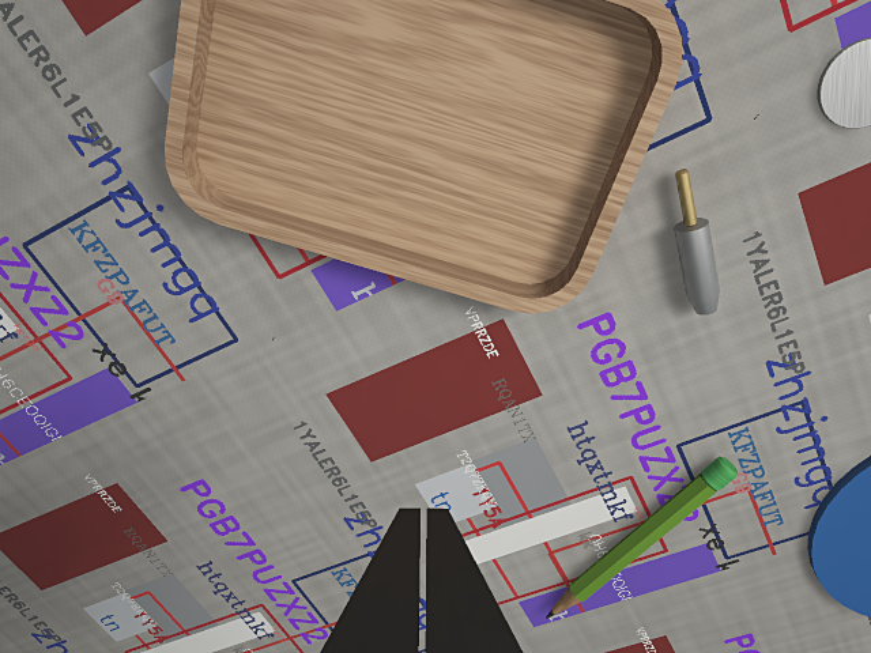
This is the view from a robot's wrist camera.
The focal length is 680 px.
The plug lies at roughly 0.21 m from the camera.
In this image, the coin at <848, 86> sits on the gripper's right.
The separation between the fingertips and the pencil measures 0.18 m.
The gripper is lined up with the plug once it moves 0.08 m right and 0.01 m up.
For the fingertips to be even with the tray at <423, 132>, the arm must advance 0.12 m.
Relative to where the gripper currently aims, the spot at <391, 2> lies 0.01 m left and 0.08 m up.
The left/right displacement of the spot at <849, 363> relative to the tool tip is 0.15 m right.
To be in line with the spot at <178, 407>, the fingertips should slide 0.10 m left.
